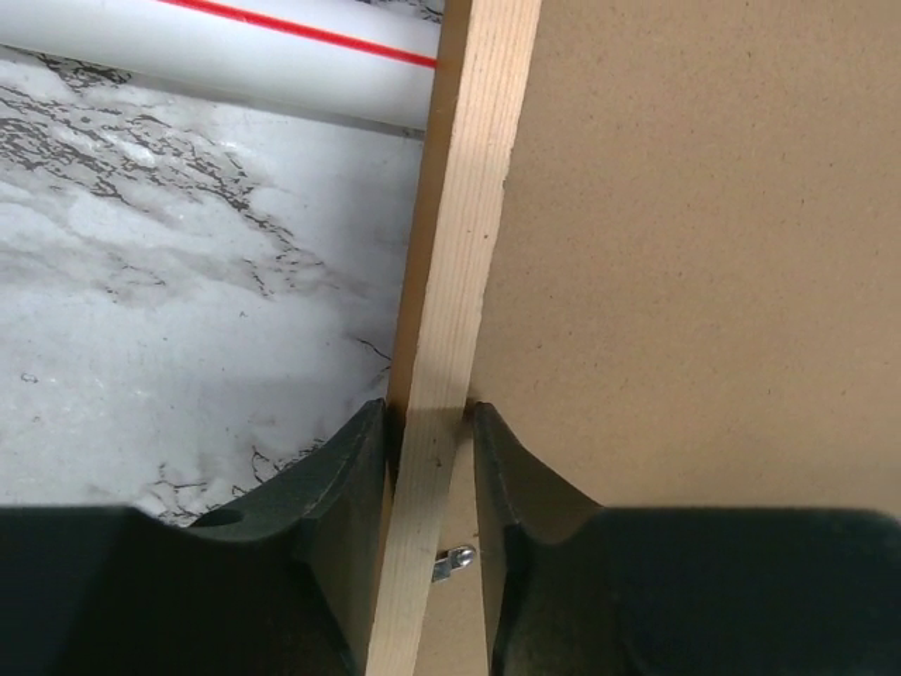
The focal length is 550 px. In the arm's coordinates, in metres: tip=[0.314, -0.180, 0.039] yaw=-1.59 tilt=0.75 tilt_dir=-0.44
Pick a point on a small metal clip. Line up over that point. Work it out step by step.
Small metal clip: pixel (458, 556)
Going straight down, the gripper lands at: (430, 414)
Gap right in the image ≈ 0.010 m
Gap up in the image ≈ -0.049 m
Image right, in the arm's axes = (cos(yaw), sin(yaw)) = (cos(-1.59), sin(-1.59)) = (-0.019, -1.000)
Image up, in the arm's axes = (-sin(yaw), cos(yaw)) = (1.000, -0.019)
Move = gap right · image right + gap up · image up = 0.010 · (-0.019, -1.000) + (-0.049) · (1.000, -0.019) = (-0.049, -0.009) m
New position = tip + move = (0.314, -0.180) + (-0.049, -0.009) = (0.265, -0.189) m
Length of the move = √((-0.049)² + (-0.009)²) = 0.050 m
Lined up before moving (within 0.02 m)? 0.050 ≥ 0.02, so no
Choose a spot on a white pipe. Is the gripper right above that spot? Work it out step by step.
White pipe: pixel (248, 49)
Going straight down, the gripper lands at: (430, 414)
Gap right in the image ≈ -0.041 m
Gap up in the image ≈ 0.086 m
Image right, in the arm's axes = (cos(yaw), sin(yaw)) = (cos(-1.59), sin(-1.59)) = (-0.019, -1.000)
Image up, in the arm's axes = (-sin(yaw), cos(yaw)) = (1.000, -0.019)
Move = gap right · image right + gap up · image up = -0.041 · (-0.019, -1.000) + 0.086 · (1.000, -0.019) = (0.087, 0.039) m
New position = tip + move = (0.314, -0.180) + (0.087, 0.039) = (0.401, -0.141) m
Length of the move = √(0.087² + 0.039²) = 0.095 m
Lined up (within 0.02 m)? 0.095 ≥ 0.02, so no
